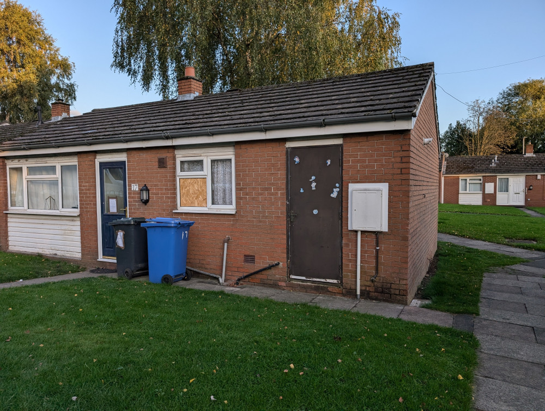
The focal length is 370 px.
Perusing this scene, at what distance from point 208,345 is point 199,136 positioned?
15.4 ft

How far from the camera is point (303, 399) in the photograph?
10.3 ft

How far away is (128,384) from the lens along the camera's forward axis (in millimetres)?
3326

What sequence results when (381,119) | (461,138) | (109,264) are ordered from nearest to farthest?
(381,119) < (109,264) < (461,138)

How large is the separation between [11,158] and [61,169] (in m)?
2.16

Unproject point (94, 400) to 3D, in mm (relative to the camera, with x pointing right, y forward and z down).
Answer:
(-1488, 3088, 1622)

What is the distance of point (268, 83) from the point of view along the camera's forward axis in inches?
648

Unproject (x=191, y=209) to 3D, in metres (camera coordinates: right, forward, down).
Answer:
(-1.78, 8.09, 0.08)

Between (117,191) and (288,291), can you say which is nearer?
(288,291)

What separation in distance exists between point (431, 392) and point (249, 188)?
491 centimetres

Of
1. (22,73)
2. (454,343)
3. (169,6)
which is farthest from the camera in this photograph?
(22,73)

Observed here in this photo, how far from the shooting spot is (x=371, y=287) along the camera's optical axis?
20.5 ft

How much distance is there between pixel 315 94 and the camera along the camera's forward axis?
8.05 metres

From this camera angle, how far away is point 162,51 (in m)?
16.2

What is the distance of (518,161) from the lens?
3338cm

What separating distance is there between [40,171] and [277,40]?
1098cm

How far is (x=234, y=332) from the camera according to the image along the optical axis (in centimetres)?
457

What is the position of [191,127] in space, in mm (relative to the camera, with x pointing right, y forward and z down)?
(-1749, 8008, -1684)

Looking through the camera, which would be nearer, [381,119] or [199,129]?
[381,119]

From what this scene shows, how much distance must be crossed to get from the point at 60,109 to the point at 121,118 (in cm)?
536

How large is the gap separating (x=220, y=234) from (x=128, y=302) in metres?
2.44

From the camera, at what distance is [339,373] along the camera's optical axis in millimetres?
3561

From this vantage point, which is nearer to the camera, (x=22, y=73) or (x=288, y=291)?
(x=288, y=291)
